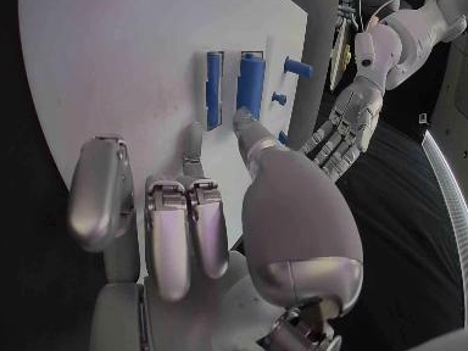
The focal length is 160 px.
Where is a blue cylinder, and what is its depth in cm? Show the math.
Position in the image: (250, 83)
Edges: (237, 84), (263, 87)
Size in the image = sqrt((263 - 237)^2 + (87 - 84)^2) = 26 px
True size ≈ 2.5 cm
Depth = focal length * true size / size in the image = 160 * 2.5 / 26 = 15.4 cm
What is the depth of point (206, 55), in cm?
11.6
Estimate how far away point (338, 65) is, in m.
1.243
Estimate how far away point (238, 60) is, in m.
0.136
